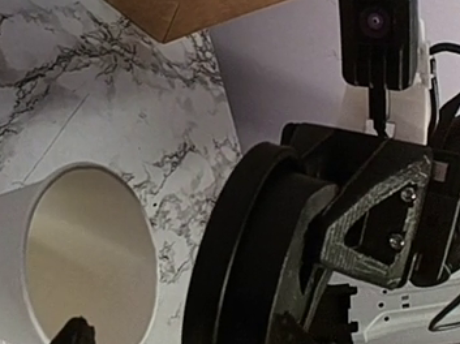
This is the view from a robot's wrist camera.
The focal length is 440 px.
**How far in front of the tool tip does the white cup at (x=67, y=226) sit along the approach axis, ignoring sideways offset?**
10.9 cm

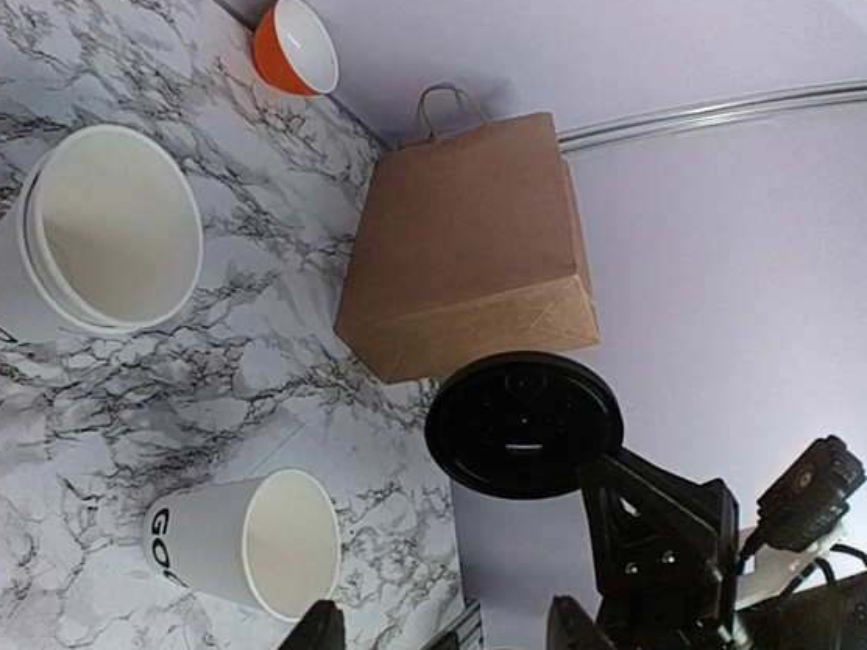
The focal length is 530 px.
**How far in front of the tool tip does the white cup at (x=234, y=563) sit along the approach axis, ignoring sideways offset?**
10.8 cm

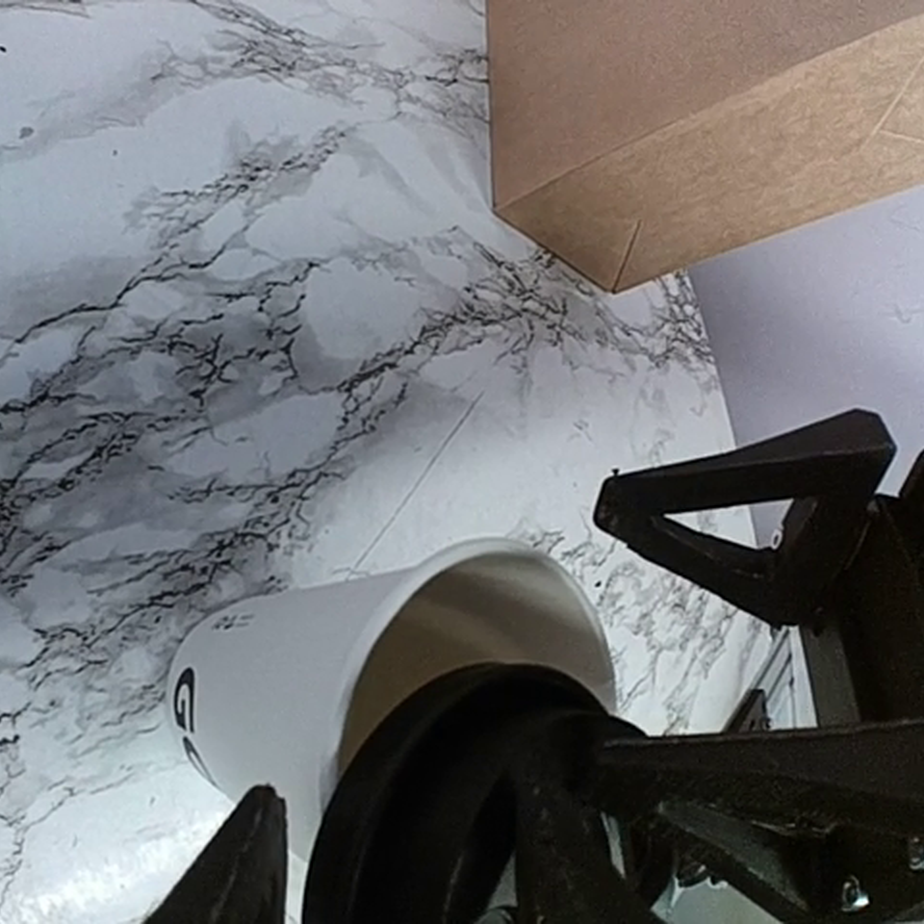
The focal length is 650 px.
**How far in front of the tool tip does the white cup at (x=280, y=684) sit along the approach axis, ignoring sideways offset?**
3.1 cm

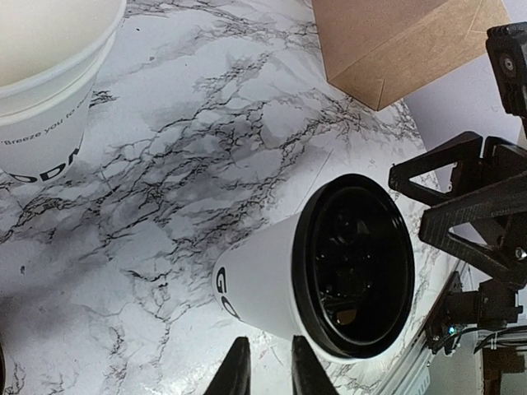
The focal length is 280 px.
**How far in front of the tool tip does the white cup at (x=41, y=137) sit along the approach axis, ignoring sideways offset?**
2.6 cm

